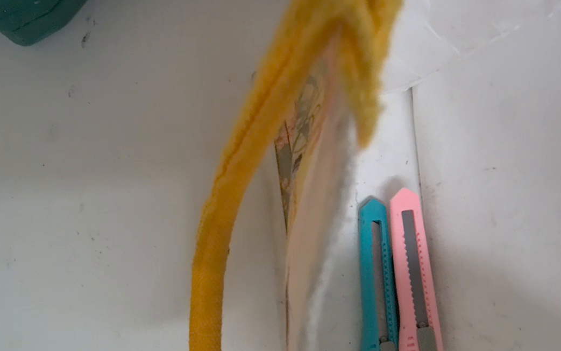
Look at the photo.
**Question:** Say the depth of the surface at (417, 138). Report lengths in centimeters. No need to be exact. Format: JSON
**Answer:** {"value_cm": 30}

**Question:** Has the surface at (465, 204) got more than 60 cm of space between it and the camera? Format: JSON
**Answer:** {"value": false}

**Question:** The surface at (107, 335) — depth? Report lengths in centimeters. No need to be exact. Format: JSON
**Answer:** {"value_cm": 24}

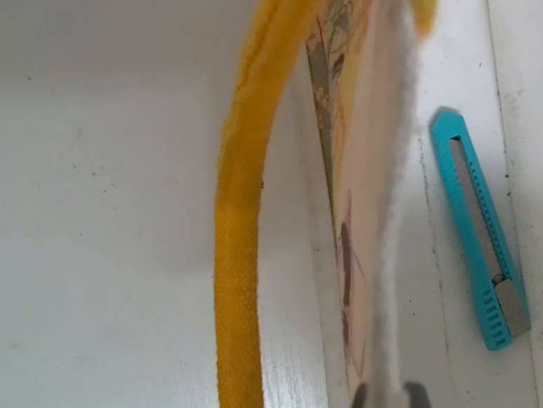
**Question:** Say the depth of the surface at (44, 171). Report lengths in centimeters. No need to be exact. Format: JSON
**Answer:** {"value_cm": 27}

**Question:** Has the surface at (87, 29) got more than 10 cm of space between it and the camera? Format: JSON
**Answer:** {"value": true}

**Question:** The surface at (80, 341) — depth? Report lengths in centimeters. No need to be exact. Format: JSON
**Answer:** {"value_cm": 28}

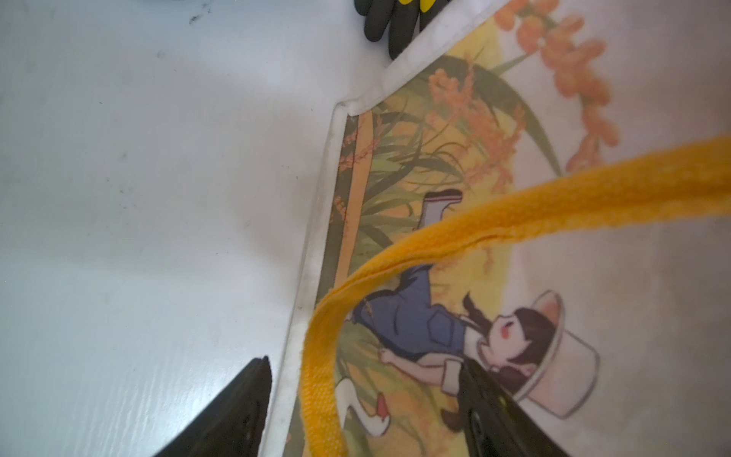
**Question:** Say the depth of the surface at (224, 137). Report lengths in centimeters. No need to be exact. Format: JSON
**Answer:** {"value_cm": 19}

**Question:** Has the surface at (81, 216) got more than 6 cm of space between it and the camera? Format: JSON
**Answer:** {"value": true}

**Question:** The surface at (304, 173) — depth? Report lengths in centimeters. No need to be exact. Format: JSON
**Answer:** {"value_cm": 21}

